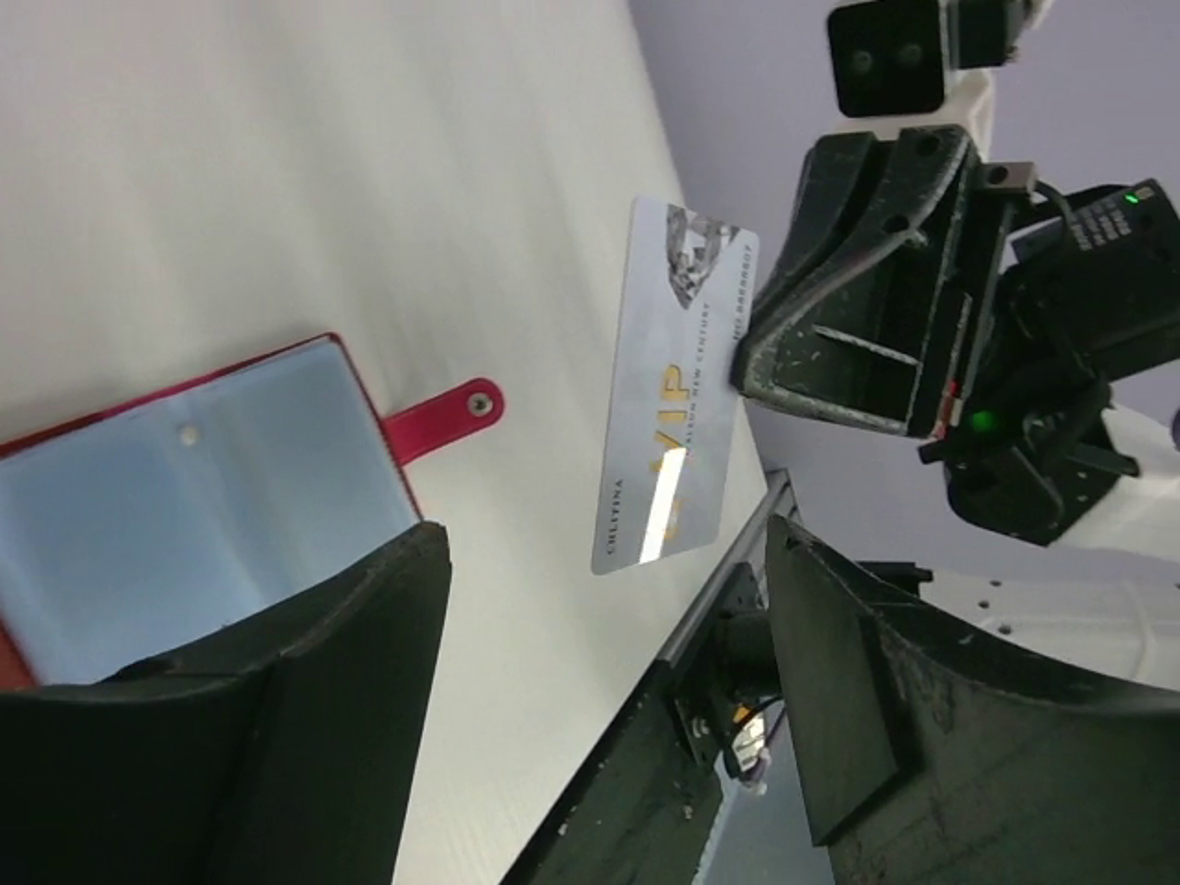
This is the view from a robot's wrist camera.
Q: So how long's the silvery VIP credit card? [inches] Digits only.
A: 3.5
